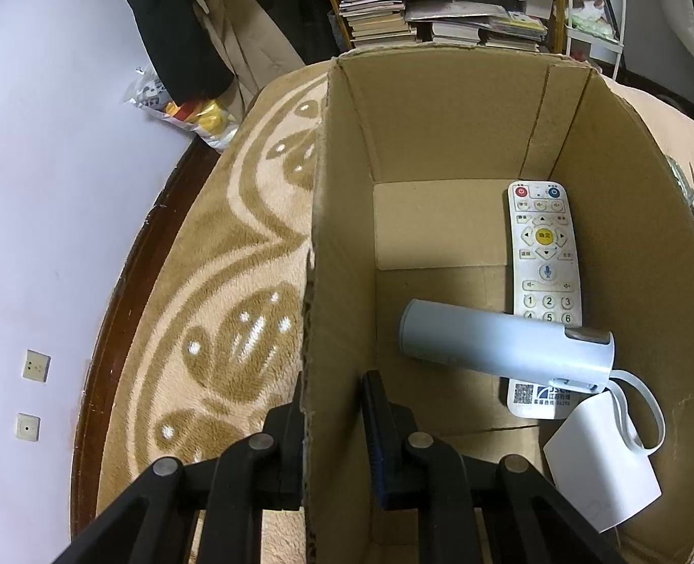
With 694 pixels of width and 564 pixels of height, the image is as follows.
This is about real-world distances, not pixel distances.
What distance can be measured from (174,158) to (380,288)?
3.665 feet

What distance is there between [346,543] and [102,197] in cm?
106.5

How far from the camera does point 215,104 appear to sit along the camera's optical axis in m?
0.812

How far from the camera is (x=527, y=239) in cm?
16.6

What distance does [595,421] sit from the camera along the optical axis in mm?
96

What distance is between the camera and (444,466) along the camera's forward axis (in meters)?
0.064

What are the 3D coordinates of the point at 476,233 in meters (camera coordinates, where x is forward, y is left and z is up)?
(0.192, -0.084, 0.032)

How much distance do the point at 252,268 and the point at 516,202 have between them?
20.3 cm

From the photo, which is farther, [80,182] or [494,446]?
[80,182]

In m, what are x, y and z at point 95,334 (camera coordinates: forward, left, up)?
(0.774, 0.822, -0.157)

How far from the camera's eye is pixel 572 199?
159mm

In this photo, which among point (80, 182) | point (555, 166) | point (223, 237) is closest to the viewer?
point (555, 166)

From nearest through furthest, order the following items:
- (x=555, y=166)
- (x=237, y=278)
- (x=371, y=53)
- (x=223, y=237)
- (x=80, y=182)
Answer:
(x=371, y=53) → (x=555, y=166) → (x=237, y=278) → (x=223, y=237) → (x=80, y=182)

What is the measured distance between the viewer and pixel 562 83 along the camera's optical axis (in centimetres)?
11.5

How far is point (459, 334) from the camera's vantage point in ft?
0.461

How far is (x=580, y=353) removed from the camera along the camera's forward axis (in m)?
0.109

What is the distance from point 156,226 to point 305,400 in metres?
1.109

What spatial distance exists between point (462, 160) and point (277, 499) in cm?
20.9

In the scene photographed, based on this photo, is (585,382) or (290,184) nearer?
(585,382)

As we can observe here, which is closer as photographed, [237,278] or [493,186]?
[493,186]

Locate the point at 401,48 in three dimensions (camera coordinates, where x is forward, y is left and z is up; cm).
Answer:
(12.1, -2.7, 11.4)

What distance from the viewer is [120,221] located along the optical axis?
820 mm

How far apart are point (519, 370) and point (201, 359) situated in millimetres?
222
